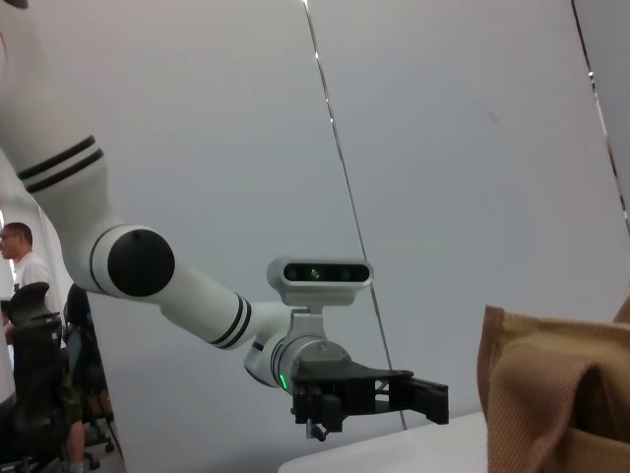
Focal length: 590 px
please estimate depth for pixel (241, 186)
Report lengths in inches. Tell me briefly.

The depth of pixel (241, 186) is 34.0 inches.

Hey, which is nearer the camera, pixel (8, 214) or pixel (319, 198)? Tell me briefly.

Between pixel (8, 214) and pixel (319, 198), the one that comes first in depth is pixel (319, 198).

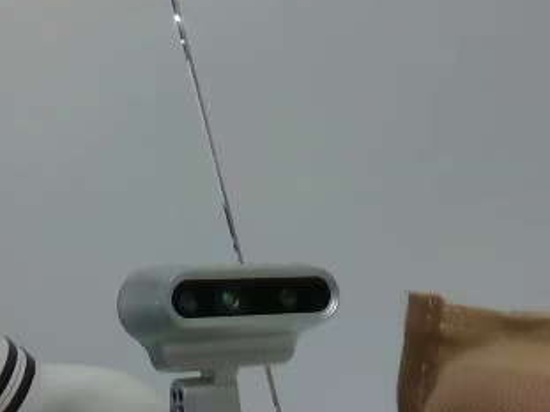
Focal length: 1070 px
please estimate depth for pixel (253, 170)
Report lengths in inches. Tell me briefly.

The depth of pixel (253, 170) is 34.9 inches.

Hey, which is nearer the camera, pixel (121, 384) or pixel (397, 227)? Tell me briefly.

Between pixel (121, 384) and pixel (397, 227), the one that comes first in depth is pixel (121, 384).

